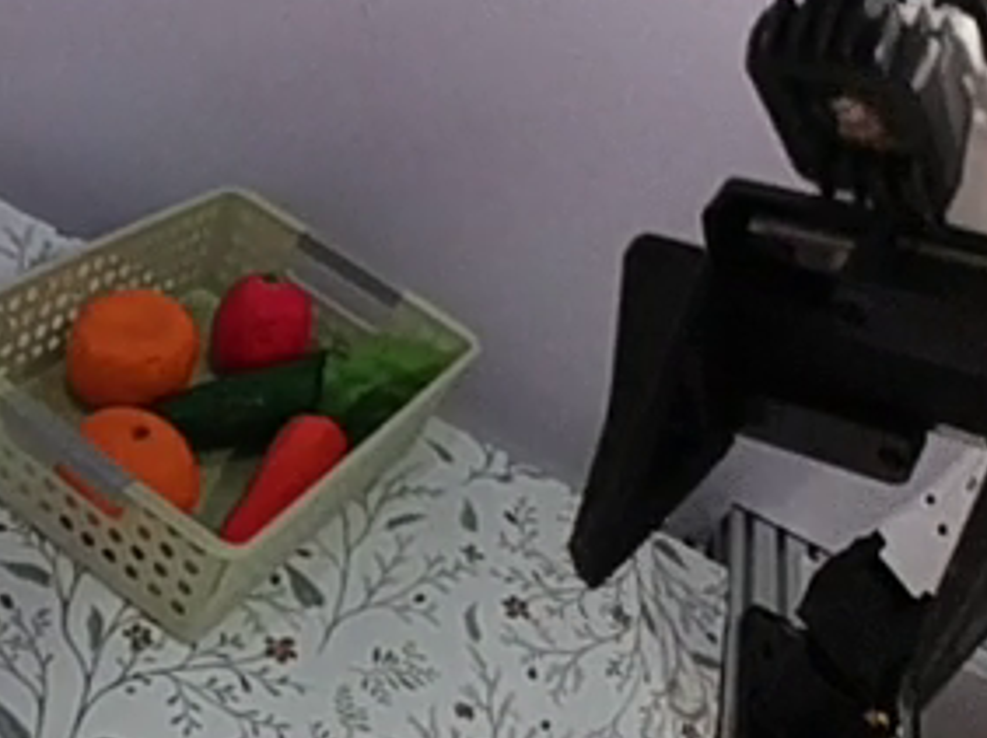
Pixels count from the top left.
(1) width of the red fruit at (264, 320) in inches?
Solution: 2.4 inches
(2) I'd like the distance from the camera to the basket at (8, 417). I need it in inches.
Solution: 22.4 inches
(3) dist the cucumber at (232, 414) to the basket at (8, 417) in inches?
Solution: 6.0 inches
